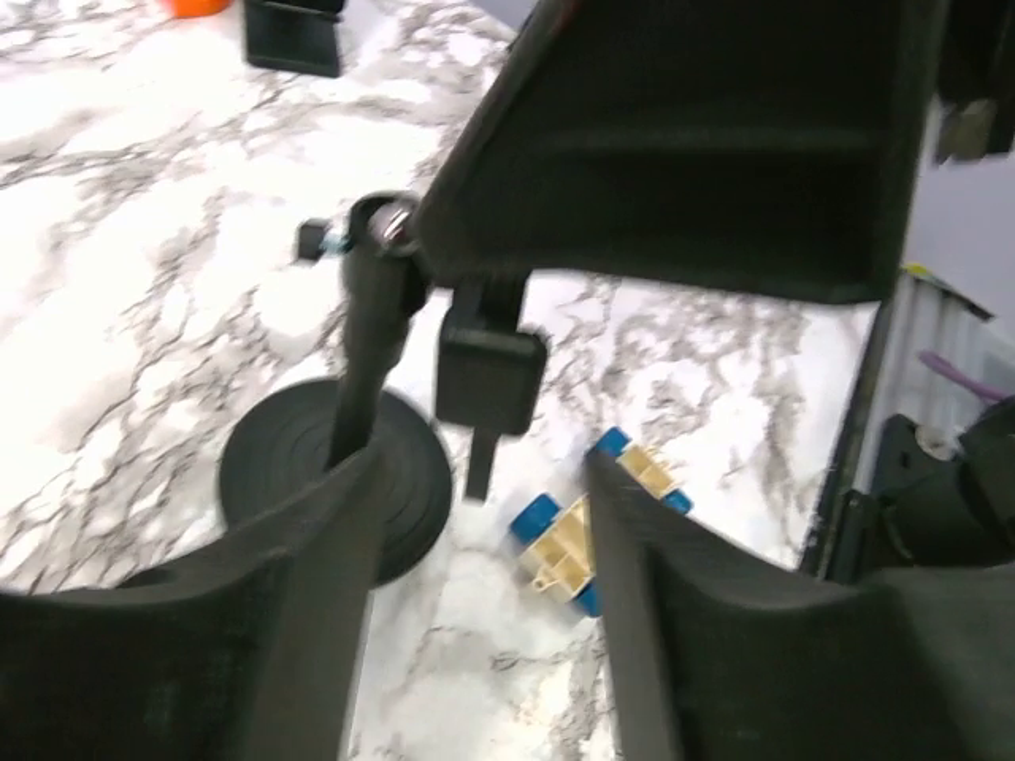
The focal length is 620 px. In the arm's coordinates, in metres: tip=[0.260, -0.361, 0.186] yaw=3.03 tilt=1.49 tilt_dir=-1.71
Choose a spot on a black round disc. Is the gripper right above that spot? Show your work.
Black round disc: pixel (276, 447)
Spot straight below the gripper: (385, 632)
Offset right in the picture: about -0.063 m
Offset up in the picture: about 0.077 m
Picture right, in the arm's axes = (cos(yaw), sin(yaw)) = (cos(3.03), sin(3.03)) = (-0.994, 0.111)
Picture up, in the arm's axes = (-sin(yaw), cos(yaw)) = (-0.111, -0.994)
Move = offset right * picture right + offset up * picture up = -0.063 * (-0.994, 0.111) + 0.077 * (-0.111, -0.994) = (0.054, -0.084) m
Target = tip + move = (0.260, -0.361) + (0.054, -0.084) = (0.314, -0.445) m
Length of the move = sqrt(0.054^2 + (-0.084)^2) = 0.100 m
Lined up (within 0.02 m)? 0.100 >= 0.02, so no
